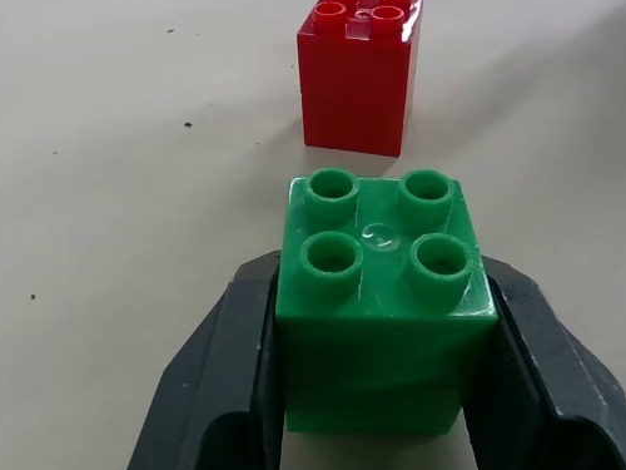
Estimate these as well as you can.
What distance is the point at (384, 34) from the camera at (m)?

~0.135 meters

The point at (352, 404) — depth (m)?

~0.087 meters

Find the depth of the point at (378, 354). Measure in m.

~0.076 meters

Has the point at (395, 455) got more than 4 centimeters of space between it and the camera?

yes

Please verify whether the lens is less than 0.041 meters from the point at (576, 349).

no

